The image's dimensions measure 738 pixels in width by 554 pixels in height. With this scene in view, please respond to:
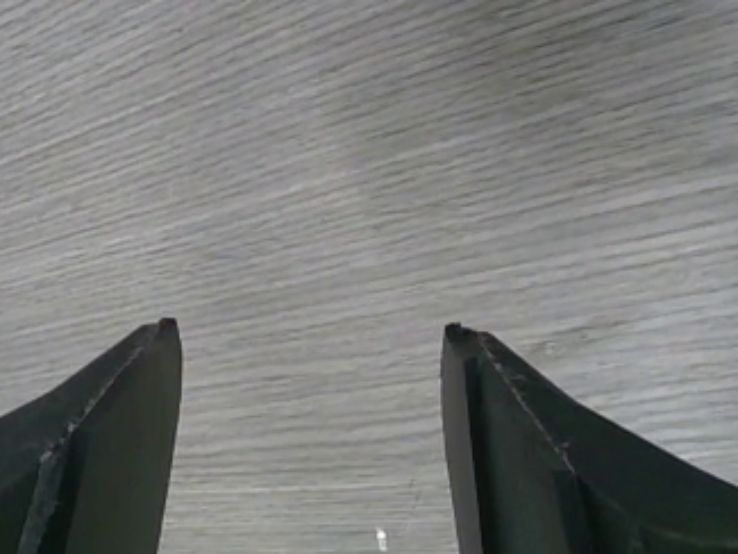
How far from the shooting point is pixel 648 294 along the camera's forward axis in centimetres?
19.2

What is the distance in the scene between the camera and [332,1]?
0.19 m

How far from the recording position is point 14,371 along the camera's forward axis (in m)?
0.28

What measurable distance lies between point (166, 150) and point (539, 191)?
0.09 meters

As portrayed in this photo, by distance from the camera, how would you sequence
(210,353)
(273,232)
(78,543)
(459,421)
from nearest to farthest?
(78,543) → (459,421) → (273,232) → (210,353)

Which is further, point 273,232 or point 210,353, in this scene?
point 210,353

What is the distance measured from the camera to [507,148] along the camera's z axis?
0.19 metres

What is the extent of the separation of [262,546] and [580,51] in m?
0.18

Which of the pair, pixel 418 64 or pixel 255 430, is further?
pixel 255 430

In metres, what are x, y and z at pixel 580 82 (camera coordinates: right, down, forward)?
(0.042, -0.039, 0.177)

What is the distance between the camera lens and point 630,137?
0.586 feet

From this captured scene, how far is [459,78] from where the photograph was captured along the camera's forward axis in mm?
186

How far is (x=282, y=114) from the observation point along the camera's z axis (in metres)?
0.20

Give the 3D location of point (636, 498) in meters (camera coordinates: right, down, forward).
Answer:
(0.023, 0.019, 0.079)

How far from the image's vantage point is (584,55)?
174 mm

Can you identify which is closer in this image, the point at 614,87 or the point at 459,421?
the point at 459,421

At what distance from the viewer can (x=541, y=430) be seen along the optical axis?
0.10 metres

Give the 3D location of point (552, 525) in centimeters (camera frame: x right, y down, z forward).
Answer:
(1.8, 2.4, 8.8)

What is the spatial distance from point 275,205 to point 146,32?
0.169 feet

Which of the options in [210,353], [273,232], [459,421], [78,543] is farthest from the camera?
[210,353]

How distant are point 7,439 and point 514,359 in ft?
0.22

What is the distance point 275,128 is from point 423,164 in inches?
1.44

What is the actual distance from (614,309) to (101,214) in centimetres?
13.6
